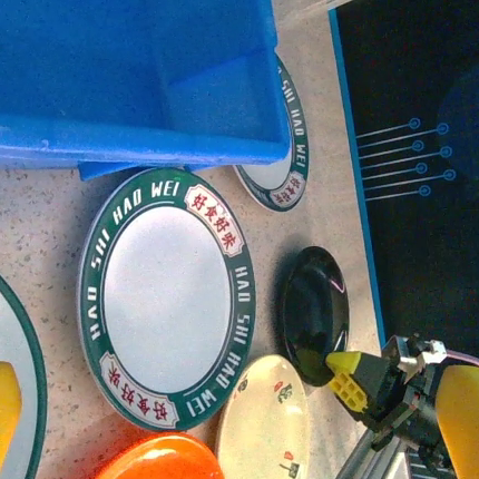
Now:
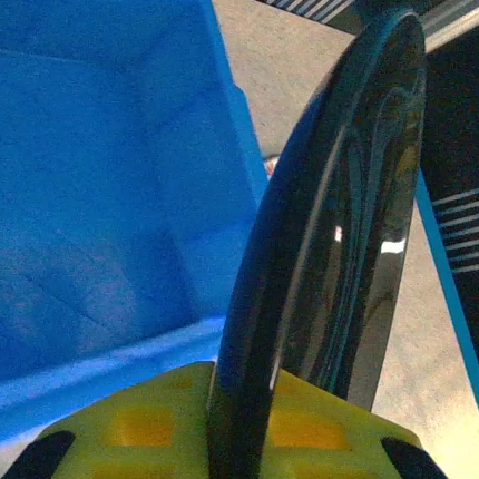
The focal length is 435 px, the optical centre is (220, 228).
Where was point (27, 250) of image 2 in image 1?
[20, 36]
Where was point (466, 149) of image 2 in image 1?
[393, 88]
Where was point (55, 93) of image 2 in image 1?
out of view
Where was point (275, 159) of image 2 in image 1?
hidden
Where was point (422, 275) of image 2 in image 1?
[346, 194]
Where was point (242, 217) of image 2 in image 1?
[247, 52]
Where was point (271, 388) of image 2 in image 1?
on the gripper
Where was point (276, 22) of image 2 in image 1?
out of view
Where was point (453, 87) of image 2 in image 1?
[390, 29]
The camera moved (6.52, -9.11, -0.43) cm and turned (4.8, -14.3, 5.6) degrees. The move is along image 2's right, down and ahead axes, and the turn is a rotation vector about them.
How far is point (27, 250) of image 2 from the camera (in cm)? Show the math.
Match in image 1: (20, 36)
Lens distortion: small
Without the rotation = (20, 36) rotated by (-4.8, 14.3, -5.6) degrees = (130, 104)
Parallax in y = 104 - 250 = -146 px
Pixels from centre = 104 - 228 = -124 px
Depth = (focal length * move down - pixels from centre * move ahead) / parallax = (435 * (-9.11) - (-124) * (-0.43)) / (-146) = (-3962.85 - 53.32) / (-146) = -4016.17 / (-146) = 27.5 cm
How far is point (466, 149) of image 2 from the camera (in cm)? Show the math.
Match in image 1: (393, 88)
Lens distortion: small
Without the rotation = (393, 88) rotated by (-4.8, 14.3, -5.6) degrees = (513, 87)
Parallax in y = 87 - 149 = -62 px
Pixels from centre = 87 - 228 = -141 px
Depth = (focal length * move down - pixels from centre * move ahead) / parallax = (435 * (-9.11) - (-141) * (-0.43)) / (-62) = (-3962.85 - 60.63) / (-62) = -4023.48 / (-62) = 64.9 cm
